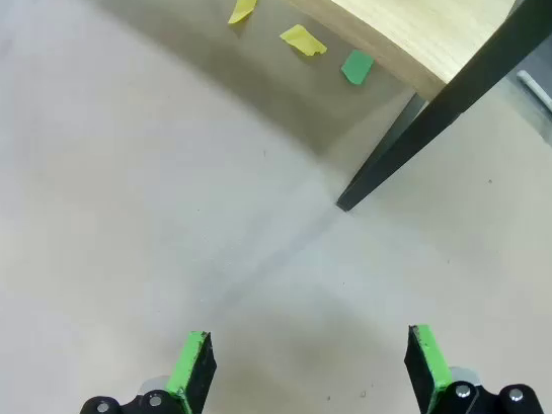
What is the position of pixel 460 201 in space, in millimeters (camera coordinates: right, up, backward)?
(153, 6, -278)

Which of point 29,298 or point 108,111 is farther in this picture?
point 108,111

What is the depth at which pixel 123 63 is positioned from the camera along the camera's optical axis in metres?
0.281

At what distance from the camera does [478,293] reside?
0.863 ft

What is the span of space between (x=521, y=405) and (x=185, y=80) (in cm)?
29.7

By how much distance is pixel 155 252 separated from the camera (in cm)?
25.1

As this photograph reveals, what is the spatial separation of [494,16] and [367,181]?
0.116 meters

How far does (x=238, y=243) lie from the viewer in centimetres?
25.7

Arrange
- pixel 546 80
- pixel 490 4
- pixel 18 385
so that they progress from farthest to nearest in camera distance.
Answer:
pixel 546 80
pixel 18 385
pixel 490 4

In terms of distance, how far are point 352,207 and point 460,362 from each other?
156 mm

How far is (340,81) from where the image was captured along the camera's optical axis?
29.2 centimetres

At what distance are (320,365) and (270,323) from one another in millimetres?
48

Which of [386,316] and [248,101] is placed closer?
[386,316]

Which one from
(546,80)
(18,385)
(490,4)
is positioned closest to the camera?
(490,4)

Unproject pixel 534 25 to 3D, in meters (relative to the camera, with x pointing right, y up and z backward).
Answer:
(0.068, 0.050, -0.072)

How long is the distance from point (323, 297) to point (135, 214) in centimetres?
15.0

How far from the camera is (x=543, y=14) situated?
6.7 centimetres

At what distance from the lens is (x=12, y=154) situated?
0.841 feet

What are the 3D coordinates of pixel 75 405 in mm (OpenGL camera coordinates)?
(-155, -148, -220)

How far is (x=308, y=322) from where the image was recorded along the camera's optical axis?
24.9 centimetres

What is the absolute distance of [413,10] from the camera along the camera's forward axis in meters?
0.120

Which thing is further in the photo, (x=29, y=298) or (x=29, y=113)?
(x=29, y=113)

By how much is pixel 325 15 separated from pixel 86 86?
23.6 centimetres
